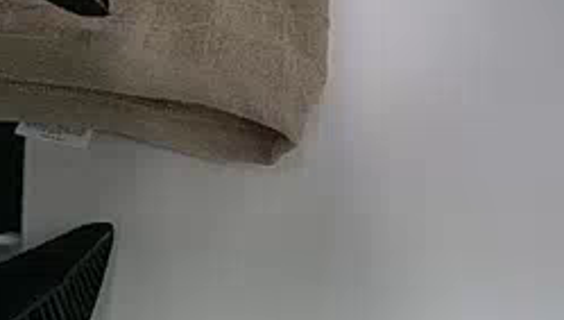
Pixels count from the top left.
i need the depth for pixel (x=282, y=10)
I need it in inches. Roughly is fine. 10 inches.
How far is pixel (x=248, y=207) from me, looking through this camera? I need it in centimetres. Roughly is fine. 22 centimetres.
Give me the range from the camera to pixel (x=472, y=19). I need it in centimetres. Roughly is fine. 32 centimetres.
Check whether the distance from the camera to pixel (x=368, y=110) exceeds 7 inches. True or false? True.
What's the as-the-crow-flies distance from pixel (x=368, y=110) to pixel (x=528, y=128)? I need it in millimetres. 111 millimetres.
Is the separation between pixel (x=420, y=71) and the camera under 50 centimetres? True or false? True.
